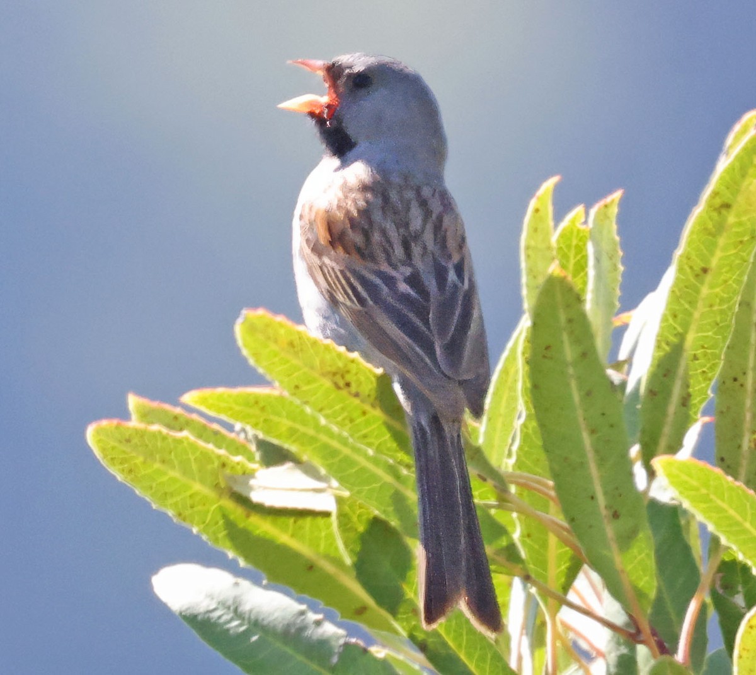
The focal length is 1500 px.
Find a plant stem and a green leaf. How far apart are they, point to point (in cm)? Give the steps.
Plant stem: at (698, 605), depth ≈ 27.5 cm
Green leaf: at (587, 446), depth ≈ 27.6 cm
Difference across the image ≈ 3.5 cm
Depth difference = 27.6 − 27.5 = 0.1 cm
Total distance = √(difference across the image² + depth difference²) = √(3.5² + 0.1²) = 3.5 cm
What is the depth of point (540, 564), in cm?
29.7
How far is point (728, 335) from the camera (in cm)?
29.1
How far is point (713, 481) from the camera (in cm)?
25.3
